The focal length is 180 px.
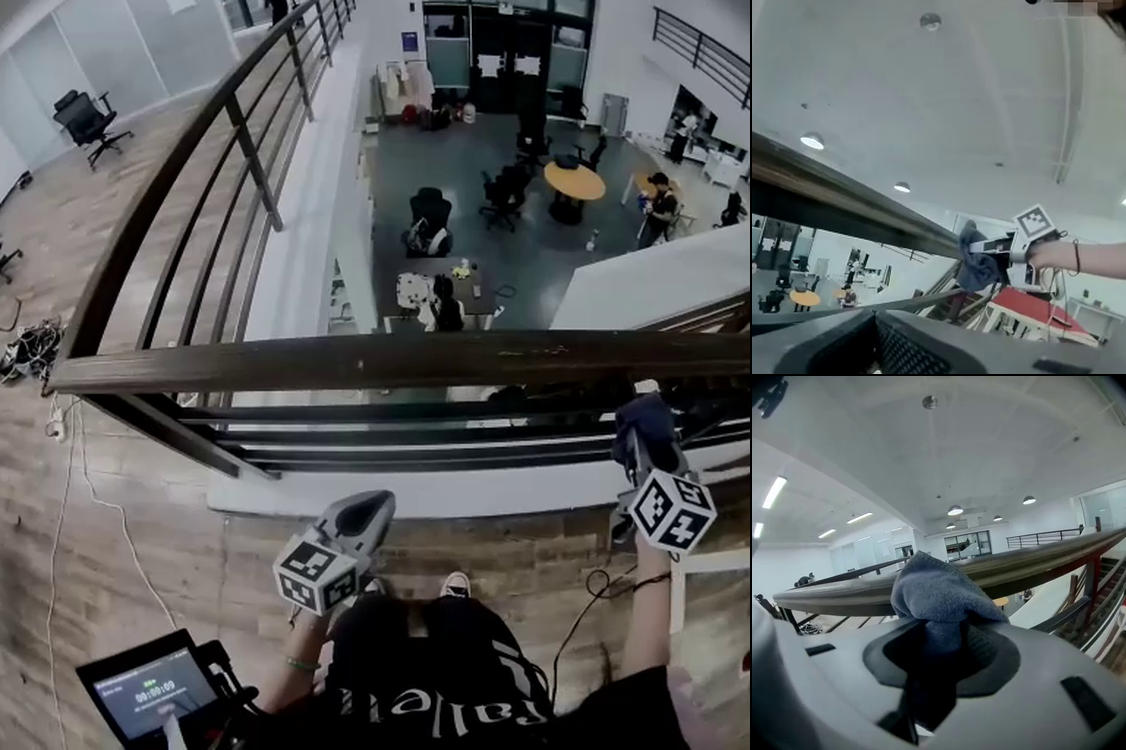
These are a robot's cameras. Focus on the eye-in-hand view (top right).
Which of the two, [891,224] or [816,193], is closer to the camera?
[816,193]

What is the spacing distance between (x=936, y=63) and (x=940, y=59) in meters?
0.095

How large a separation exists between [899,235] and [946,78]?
340.1cm

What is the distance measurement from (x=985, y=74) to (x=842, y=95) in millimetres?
2846

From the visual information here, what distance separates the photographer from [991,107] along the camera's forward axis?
11.650 ft

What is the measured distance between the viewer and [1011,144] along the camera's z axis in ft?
14.041

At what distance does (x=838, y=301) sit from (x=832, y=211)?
7.048 m

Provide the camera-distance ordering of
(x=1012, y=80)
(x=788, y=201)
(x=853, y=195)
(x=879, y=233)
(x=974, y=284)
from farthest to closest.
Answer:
(x=1012, y=80)
(x=974, y=284)
(x=879, y=233)
(x=853, y=195)
(x=788, y=201)

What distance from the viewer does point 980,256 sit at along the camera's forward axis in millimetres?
409

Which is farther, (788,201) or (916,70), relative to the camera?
(916,70)

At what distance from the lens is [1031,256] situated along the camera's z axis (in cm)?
37.1

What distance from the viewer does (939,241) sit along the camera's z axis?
1.769ft

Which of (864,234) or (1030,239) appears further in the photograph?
(1030,239)

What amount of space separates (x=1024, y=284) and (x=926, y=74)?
3473 millimetres

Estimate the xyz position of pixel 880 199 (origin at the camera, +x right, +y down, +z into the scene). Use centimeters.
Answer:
(-10.1, 2.2, 30.8)

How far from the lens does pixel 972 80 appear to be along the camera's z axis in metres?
3.082

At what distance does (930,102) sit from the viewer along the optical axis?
365.7 cm

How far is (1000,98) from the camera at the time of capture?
3323 millimetres

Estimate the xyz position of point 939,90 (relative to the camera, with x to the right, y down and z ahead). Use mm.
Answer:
(80, -1802, 3378)

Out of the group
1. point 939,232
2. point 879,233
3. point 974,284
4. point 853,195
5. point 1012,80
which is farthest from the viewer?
point 1012,80

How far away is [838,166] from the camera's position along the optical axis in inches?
257.12

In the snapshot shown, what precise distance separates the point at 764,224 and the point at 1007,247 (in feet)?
29.439

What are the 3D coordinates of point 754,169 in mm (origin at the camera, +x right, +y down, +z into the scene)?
(-190, -30, 127)
